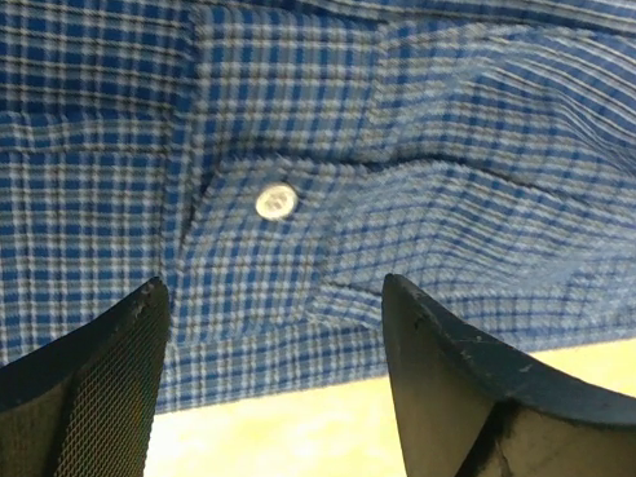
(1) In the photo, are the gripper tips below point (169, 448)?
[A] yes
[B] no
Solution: [B] no
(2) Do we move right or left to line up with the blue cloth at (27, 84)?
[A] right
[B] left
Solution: [B] left
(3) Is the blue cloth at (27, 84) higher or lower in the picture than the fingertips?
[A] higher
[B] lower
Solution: [A] higher
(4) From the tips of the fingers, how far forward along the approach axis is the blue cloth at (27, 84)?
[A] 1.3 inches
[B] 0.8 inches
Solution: [A] 1.3 inches
